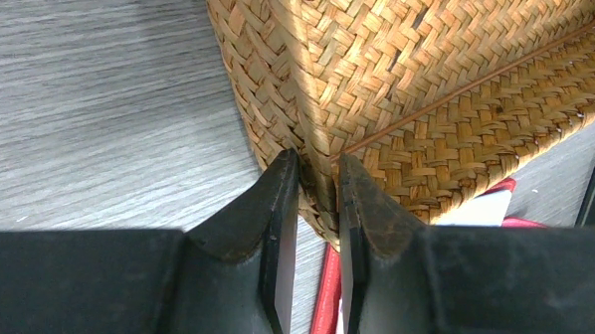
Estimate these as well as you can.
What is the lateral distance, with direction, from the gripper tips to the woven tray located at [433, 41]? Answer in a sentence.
Centering the tool tip on the woven tray located at [433, 41] calls for a sideways translation of 5.7 centimetres right.
